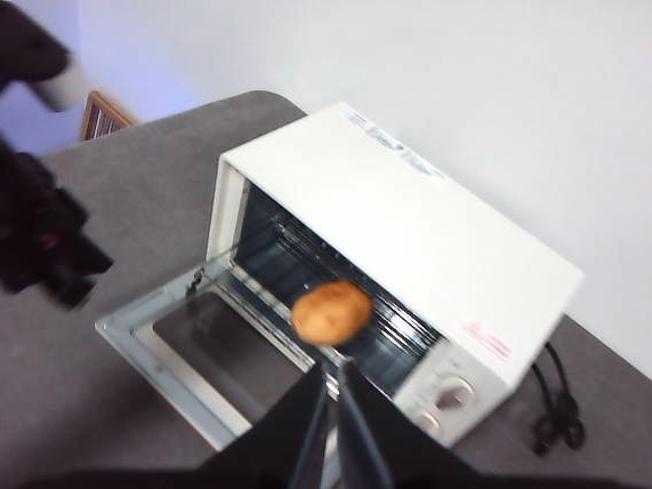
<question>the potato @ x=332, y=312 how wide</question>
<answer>Maybe 8.3 cm.</answer>
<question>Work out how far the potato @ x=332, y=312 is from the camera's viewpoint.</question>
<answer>Close to 51.9 cm.</answer>
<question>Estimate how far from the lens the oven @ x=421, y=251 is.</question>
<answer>49.8 cm, roughly.</answer>
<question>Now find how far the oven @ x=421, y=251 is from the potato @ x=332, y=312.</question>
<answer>approx 10.8 cm</answer>
